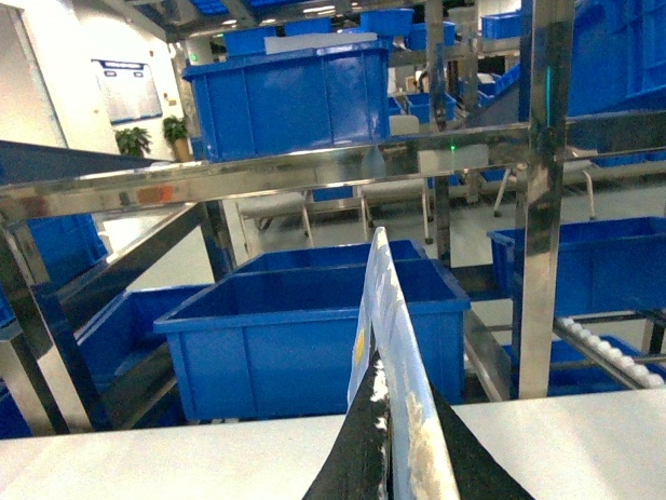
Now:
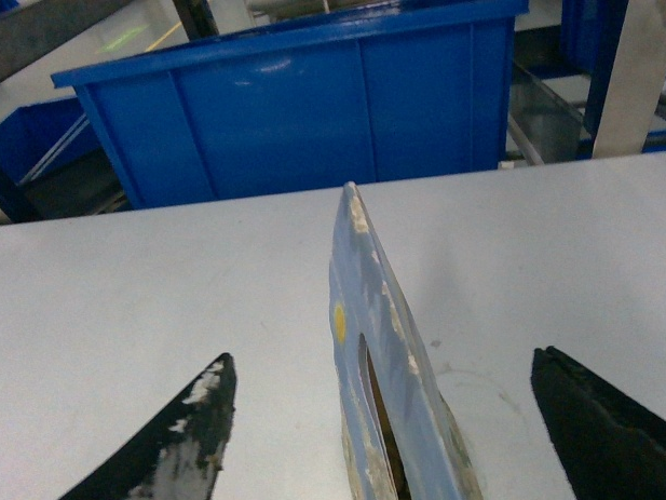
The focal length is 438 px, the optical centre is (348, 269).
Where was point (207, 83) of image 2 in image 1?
[265, 336]
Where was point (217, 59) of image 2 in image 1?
[275, 323]
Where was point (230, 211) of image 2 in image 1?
[279, 429]
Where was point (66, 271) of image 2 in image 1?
[155, 477]
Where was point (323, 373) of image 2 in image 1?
out of view
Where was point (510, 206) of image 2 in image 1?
[471, 433]
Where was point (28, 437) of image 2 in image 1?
out of view
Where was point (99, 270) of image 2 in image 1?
[183, 477]
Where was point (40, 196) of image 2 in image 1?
[104, 402]
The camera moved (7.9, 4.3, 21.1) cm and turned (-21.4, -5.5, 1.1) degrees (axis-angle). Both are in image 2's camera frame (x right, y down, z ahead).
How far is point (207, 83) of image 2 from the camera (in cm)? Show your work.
Same point in image 1: (265, 336)
Lens distortion: small
With the camera's turn undone = (265, 336) rotated by (21.4, 5.5, -1.1) degrees = (307, 172)
Parallax in x = 307 - 207 = 100 px
Pixels from centre = 307 - 348 = -41 px
Depth = (focal length * move right - pixels from centre * move ahead) / parallax = (438 * 7.9 - (-41) * 21.1) / 100 = (3460.2 - (-865.1)) / 100 = 4325.3 / 100 = 43.3 cm
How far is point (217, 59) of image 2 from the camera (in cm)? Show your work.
Same point in image 1: (275, 323)
Lens distortion: small
With the camera's turn undone = (275, 323) rotated by (21.4, 5.5, -1.1) degrees = (316, 158)
Parallax in x = 316 - 217 = 99 px
Pixels from centre = 316 - 348 = -32 px
Depth = (focal length * move right - pixels from centre * move ahead) / parallax = (438 * 7.9 - (-32) * 21.1) / 99 = (3460.2 - (-675.2)) / 99 = 4135.4 / 99 = 41.8 cm
